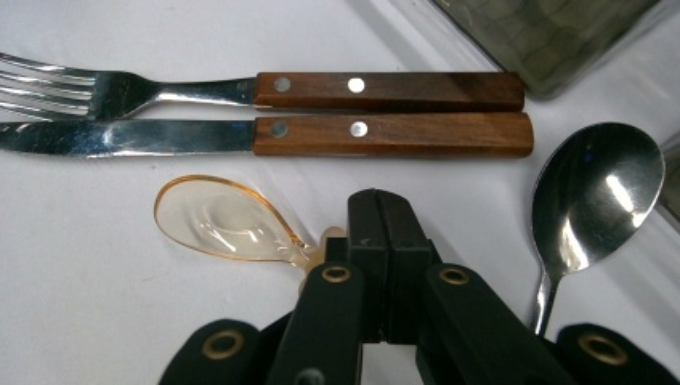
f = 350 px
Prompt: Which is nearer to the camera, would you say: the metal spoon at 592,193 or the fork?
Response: The metal spoon

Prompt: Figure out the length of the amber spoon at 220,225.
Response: ~5.3 cm

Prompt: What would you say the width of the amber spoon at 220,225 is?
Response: ~2.5 cm

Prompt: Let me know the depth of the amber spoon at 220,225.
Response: ~11.8 cm

